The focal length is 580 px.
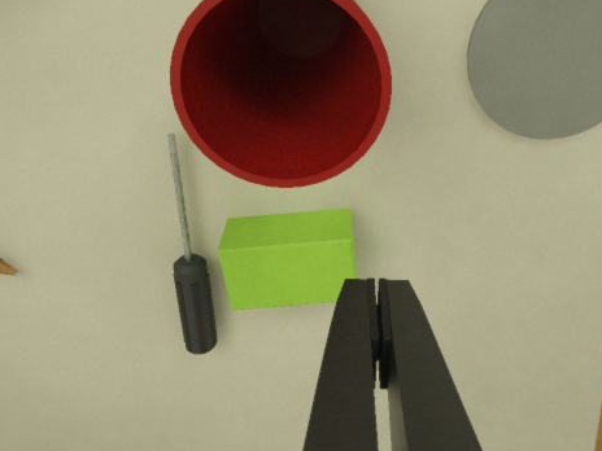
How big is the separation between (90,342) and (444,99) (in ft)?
0.87

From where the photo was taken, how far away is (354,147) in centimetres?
17.9

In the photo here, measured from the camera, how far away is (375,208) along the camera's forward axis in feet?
1.04

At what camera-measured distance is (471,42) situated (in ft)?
0.86

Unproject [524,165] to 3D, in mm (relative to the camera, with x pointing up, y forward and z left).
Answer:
(32, 299, -120)

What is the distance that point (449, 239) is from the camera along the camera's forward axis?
1.069 ft

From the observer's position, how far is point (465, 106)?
28.5 cm

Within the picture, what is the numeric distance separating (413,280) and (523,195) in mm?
81

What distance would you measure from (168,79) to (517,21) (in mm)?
170

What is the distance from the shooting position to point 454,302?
34.9 centimetres

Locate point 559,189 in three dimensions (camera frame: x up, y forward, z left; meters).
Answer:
(0.019, 0.306, -0.142)

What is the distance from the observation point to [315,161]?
18.9 cm

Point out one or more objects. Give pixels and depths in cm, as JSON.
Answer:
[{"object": "cup", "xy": [282, 78], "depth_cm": 24.9}, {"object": "coaster", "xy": [561, 46], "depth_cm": 26.2}, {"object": "block", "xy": [287, 258], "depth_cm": 29.7}, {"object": "screwdriver", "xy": [191, 279], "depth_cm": 32.6}]

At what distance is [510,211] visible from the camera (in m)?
0.32
